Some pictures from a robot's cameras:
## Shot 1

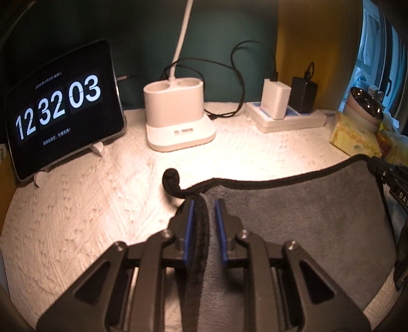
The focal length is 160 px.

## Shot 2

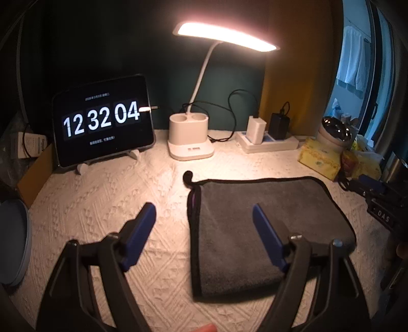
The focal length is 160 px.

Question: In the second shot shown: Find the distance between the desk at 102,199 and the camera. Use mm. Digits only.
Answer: 228

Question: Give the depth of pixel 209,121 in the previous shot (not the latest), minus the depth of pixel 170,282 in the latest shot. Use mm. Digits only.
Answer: 97

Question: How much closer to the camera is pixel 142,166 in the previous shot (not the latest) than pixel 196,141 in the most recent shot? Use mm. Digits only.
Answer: 180

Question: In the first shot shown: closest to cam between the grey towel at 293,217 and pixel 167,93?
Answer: grey towel at 293,217

